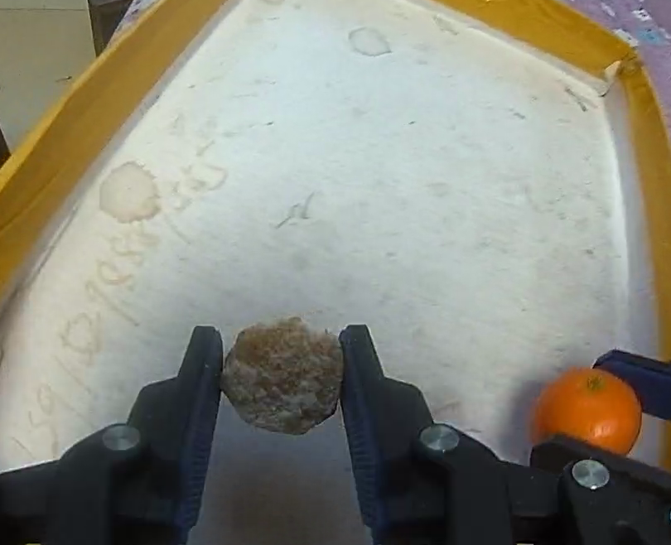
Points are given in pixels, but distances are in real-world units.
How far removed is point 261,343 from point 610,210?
0.194 meters

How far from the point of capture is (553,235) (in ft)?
0.678

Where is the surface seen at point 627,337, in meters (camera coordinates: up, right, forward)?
(-0.031, 0.125, 0.192)

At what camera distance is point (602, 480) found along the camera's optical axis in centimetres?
7.2

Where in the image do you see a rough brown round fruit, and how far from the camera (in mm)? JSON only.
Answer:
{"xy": [283, 386], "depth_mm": 113}

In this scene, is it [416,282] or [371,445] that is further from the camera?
[416,282]

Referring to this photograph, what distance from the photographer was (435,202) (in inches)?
7.77

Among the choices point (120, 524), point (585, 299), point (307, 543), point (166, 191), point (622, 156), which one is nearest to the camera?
point (120, 524)

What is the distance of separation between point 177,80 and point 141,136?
3.4 cm

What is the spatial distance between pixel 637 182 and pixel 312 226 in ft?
0.584

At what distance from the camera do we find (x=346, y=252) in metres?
0.176

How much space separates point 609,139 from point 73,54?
1401 millimetres

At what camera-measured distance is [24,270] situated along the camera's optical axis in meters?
0.134

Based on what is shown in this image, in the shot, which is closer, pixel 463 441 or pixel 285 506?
pixel 463 441

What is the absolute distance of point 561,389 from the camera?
138mm

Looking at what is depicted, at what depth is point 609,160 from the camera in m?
0.246

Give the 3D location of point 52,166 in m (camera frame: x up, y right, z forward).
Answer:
(0.030, -0.083, 0.131)

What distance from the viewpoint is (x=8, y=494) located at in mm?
67

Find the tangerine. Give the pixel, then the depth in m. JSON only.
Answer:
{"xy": [588, 409], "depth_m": 0.129}
